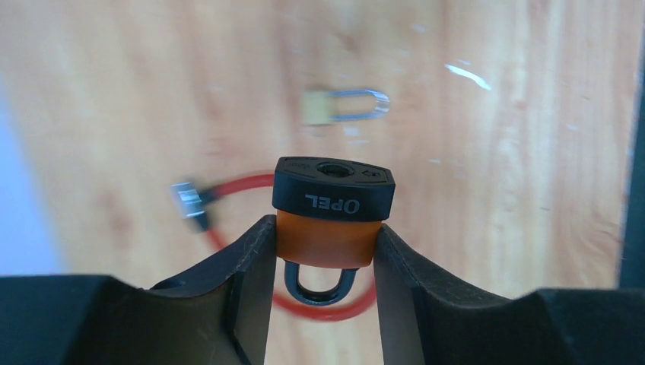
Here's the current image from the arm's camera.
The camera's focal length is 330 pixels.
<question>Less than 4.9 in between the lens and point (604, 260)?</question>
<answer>No</answer>
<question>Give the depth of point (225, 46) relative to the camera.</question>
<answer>31.8 cm</answer>
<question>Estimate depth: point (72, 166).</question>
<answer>44.0 cm</answer>
